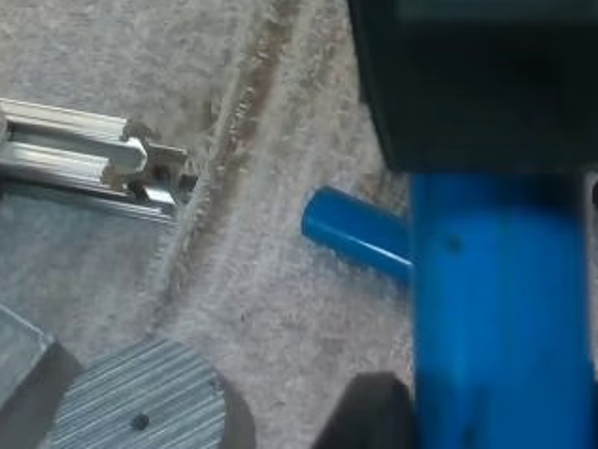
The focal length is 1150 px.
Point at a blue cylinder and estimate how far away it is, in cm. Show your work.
Pixel: (502, 366)
Edges: (415, 358), (589, 352)
Size in the image = sqrt((589 - 415)^2 + (358 - 352)^2) = 174 px
Physical size: about 1.4 cm
Depth = focal length * physical size / size in the image = 1150 * 1.4 / 174 = 9.3 cm
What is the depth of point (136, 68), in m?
0.42
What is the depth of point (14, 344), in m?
0.34
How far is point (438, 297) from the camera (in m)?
0.09
